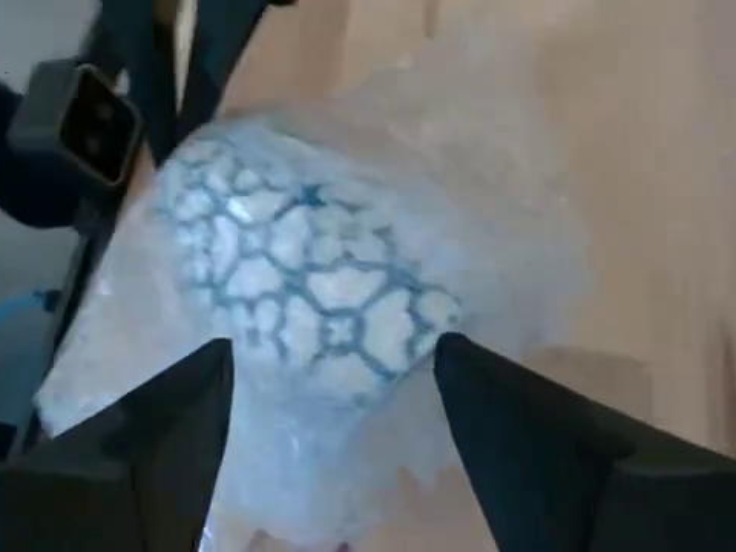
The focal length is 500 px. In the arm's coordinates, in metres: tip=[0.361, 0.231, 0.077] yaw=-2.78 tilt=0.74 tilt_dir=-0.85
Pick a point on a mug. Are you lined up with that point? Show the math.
Mug: pixel (298, 276)
Where the gripper would land if it went straight down: (354, 368)
Offset right in the picture: about -0.013 m
Offset up in the picture: about 0.022 m
Picture right, in the arm's axes = (cos(yaw), sin(yaw)) = (cos(-2.78), sin(-2.78)) = (-0.935, -0.354)
Picture up, in the arm's axes = (-sin(yaw), cos(yaw)) = (0.354, -0.935)
Move = offset right * picture right + offset up * picture up = -0.013 * (-0.935, -0.354) + 0.022 * (0.354, -0.935) = (0.020, -0.016) m
Goal = tip + move = (0.361, 0.231) + (0.020, -0.016) = (0.381, 0.215) m
Length of the move = sqrt(0.020^2 + (-0.016)^2) = 0.026 m
Lined up (within 0.02 m)? 0.026 >= 0.02, so no
